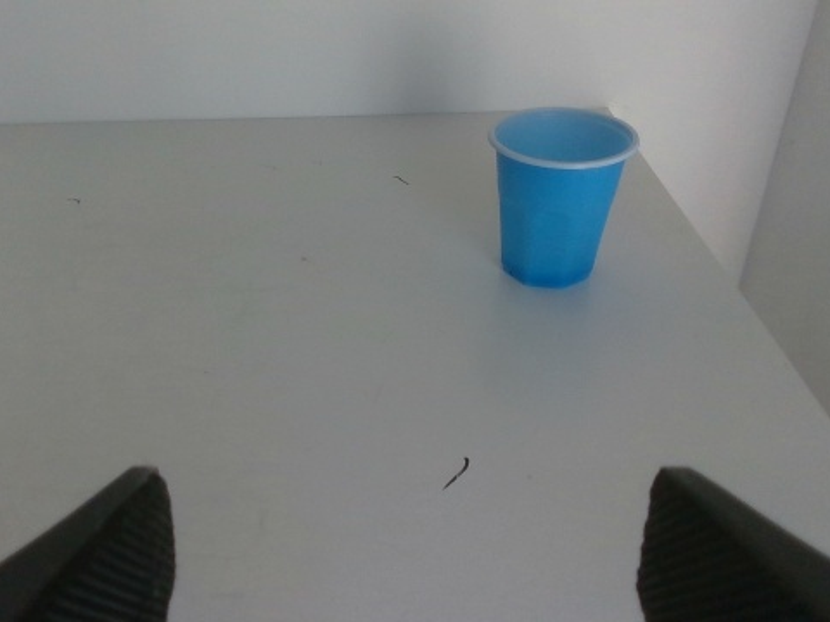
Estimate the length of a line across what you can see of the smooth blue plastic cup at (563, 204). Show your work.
Physical size ≈ 9.6 cm
Endpoints: (563, 107), (563, 287)
Size in pixels = 287 − 107 = 180 px
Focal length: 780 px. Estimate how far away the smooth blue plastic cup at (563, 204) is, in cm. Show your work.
Distance = focal length × physical size / size in pixels = 780 × 9.6 / 180 = 41.6 cm
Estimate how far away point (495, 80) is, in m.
0.626
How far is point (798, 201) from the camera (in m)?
0.630
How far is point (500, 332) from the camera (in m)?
0.394
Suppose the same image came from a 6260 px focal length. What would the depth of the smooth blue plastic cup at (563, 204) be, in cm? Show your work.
Distance = focal length × physical size / size in pixels = 6260 × 9.6 / 180 = 333.9 cm
